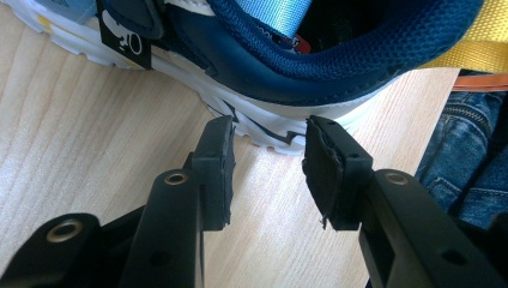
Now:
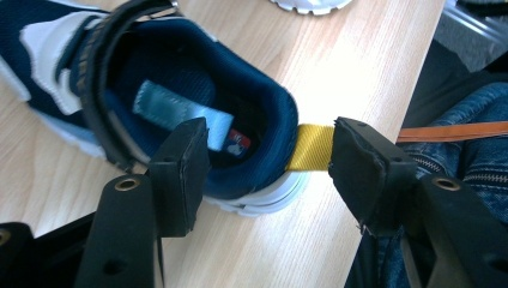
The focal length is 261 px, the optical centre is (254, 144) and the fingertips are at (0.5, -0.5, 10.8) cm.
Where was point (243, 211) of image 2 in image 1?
[281, 148]
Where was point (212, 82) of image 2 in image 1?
out of view
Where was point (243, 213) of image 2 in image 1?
[280, 150]
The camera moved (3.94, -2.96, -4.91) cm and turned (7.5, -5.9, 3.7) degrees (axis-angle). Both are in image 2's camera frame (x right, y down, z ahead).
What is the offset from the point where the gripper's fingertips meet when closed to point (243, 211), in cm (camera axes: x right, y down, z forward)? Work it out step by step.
In image 1: (281, 148)
Lens distortion: small
Without the rotation = (281, 148) rotated by (-7.5, 5.9, -3.7) degrees = (310, 180)
Disparity in x = 310 - 243 = 67 px
Pixels from centre = 310 - 254 = 56 px
Depth = (focal length · move right - pixels from centre · move ahead) / disparity = (261 · 3.94 - 56 · (-4.91)) / 67 = (1028.34 - (-274.96)) / 67 = 1303.3 / 67 = 19.5 cm
Right of the camera = (x - centre x) · depth / focal length = (243 - 254) · 19.5 / 261 = -0.8 cm
Down from the camera = (y - centre y) · depth / focal length = (211 - 144) · 19.5 / 261 = 5.0 cm
From the fingertips = (right, down, depth) - fingertips = (-0.8, 5.0, 19.5) - (0.5, -0.5, 10.8) = (-1.3, 5.5, 8.7) cm
Between the fingers? no
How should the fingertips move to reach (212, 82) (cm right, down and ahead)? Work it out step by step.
In image 1: out of view, so can't triangulate
Depth ≈ 14.3 cm
Right of the camera = (x - centre x) · depth / focal length = (212 - 254) · 14.3 / 261 = -2.3 cm
Down from the camera = (y - centre y) · depth / focal length = (82 - 144) · 14.3 / 261 = -3.4 cm
From the fingertips = (right, down, depth) - fingertips = (-2.3, -3.4, 14.3) - (0.5, -0.5, 10.8) = (-2.8, -2.9, 3.5) cm
Between the fingers? no
